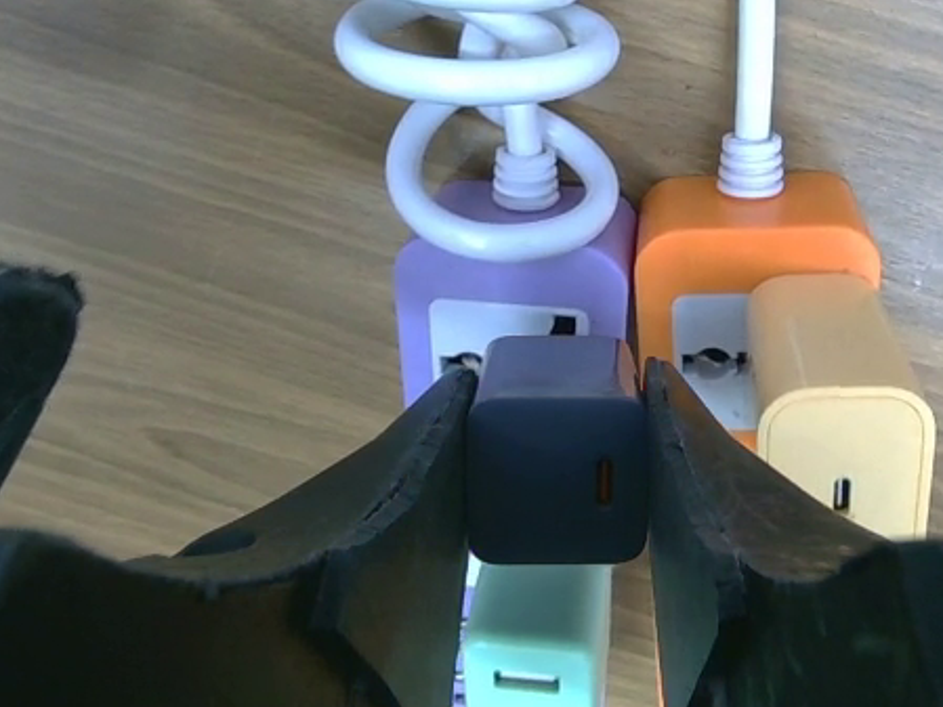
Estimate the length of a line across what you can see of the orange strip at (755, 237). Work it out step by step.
True span: about 4.8 cm
Edge pixels: (636, 275), (858, 205)
Span in pixels = sqrt((858 - 636)^2 + (275 - 205)^2) = 233 px
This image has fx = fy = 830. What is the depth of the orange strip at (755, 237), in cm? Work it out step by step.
Distance = focal length * true span / span in pixels = 830 * 4.8 / 233 = 17.1 cm
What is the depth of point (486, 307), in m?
0.172
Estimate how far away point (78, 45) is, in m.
0.191
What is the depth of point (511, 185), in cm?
17.5
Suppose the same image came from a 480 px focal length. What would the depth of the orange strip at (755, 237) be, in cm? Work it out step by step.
Distance = focal length * true span / span in pixels = 480 * 4.8 / 233 = 9.9 cm
